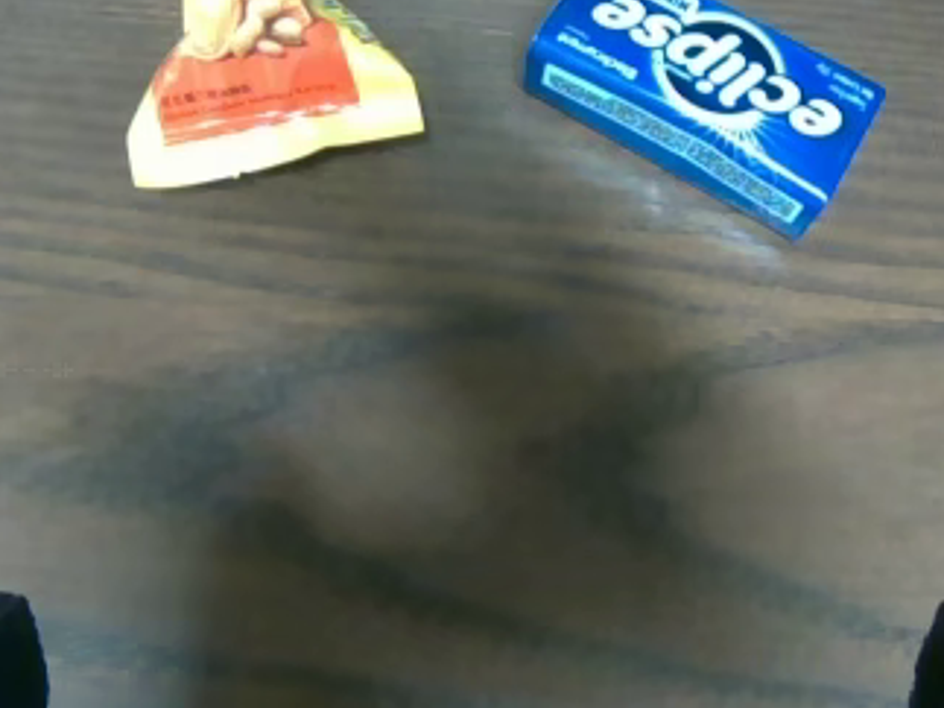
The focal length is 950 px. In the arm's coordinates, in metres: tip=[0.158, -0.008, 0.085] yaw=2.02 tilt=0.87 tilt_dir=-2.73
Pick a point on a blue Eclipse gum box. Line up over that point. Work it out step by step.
Blue Eclipse gum box: at (670, 71)
Going straight down, the gripper lands at: (442, 684)
Error right in the image ≈ 0.049 m
Error up in the image ≈ 0.129 m
Image right, in the arm's axes = (cos(yaw), sin(yaw)) = (cos(2.02), sin(2.02)) = (-0.434, 0.901)
Image up, in the arm's axes = (-sin(yaw), cos(yaw)) = (-0.901, -0.434)
Move = error right × image right + error up × image up = 0.049 × (-0.434, 0.901) + 0.129 × (-0.901, -0.434) = (-0.137, -0.012) m
Goal = tip + move = (0.158, -0.008) + (-0.137, -0.012) = (0.021, -0.020) m
Distance to move = √((-0.137)² + (-0.012)²) = 0.138 m
Lined up to begin with (within 0.02 m)? 0.138 ≥ 0.02, so no
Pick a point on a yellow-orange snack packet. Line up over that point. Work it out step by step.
Yellow-orange snack packet: at (279, 80)
Going straight down, the gripper lands at: (442, 684)
Error right in the image ≈ -0.039 m
Error up in the image ≈ 0.123 m
Image right, in the arm's axes = (cos(yaw), sin(yaw)) = (cos(2.02), sin(2.02)) = (-0.434, 0.901)
Image up, in the arm's axes = (-sin(yaw), cos(yaw)) = (-0.901, -0.434)
Move = error right × image right + error up × image up = -0.039 × (-0.434, 0.901) + 0.123 × (-0.901, -0.434) = (-0.094, -0.089) m
Goal = tip + move = (0.158, -0.008) + (-0.094, -0.089) = (0.064, -0.097) m
Distance to move = √((-0.094)² + (-0.089)²) = 0.129 m
Lined up to begin with (within 0.02 m)? 0.129 ≥ 0.02, so no
